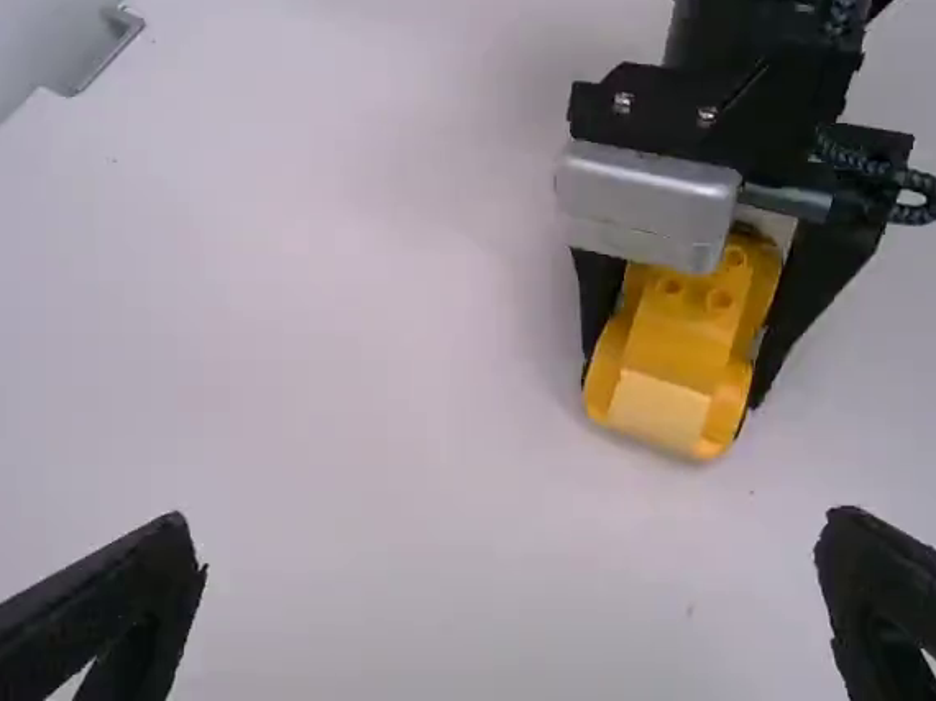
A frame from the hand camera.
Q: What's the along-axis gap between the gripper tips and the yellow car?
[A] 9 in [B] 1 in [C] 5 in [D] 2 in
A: [C] 5 in
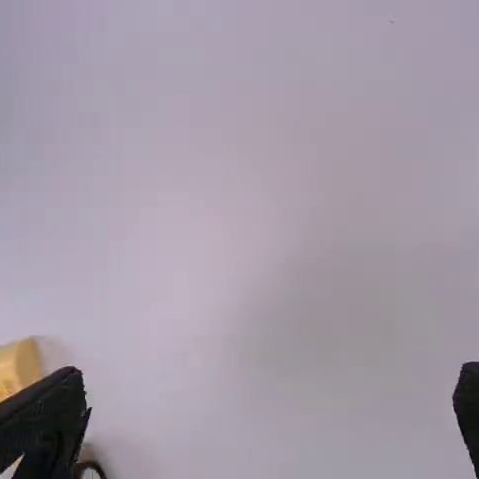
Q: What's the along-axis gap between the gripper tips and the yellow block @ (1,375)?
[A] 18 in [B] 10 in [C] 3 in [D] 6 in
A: [C] 3 in
